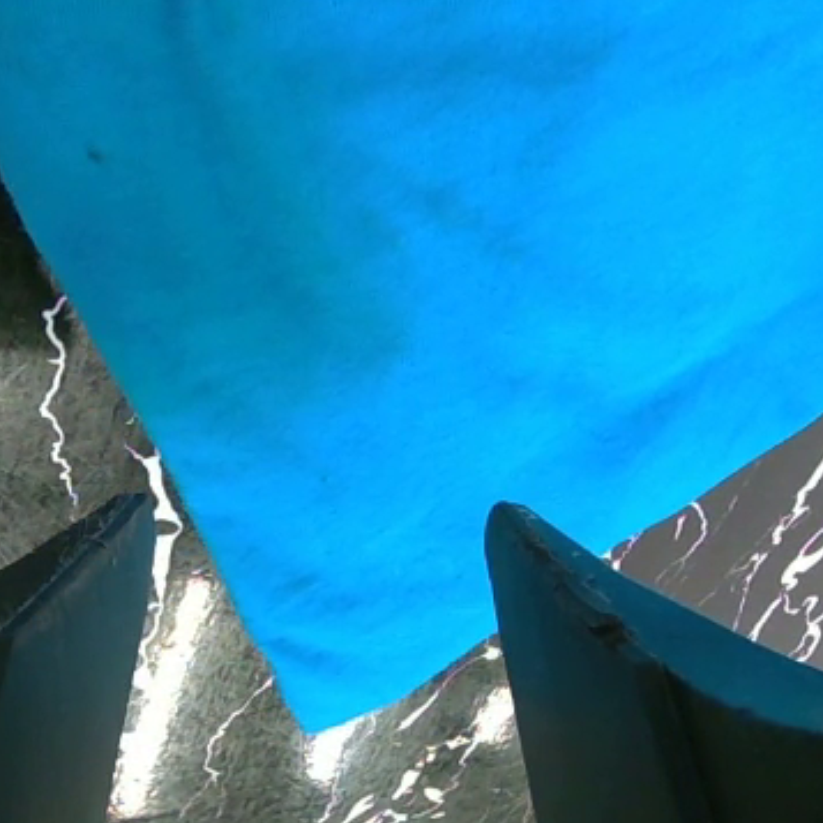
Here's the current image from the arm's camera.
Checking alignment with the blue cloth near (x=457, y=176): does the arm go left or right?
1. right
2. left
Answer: 1. right
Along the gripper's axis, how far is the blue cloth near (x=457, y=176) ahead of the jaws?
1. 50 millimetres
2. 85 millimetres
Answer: 1. 50 millimetres
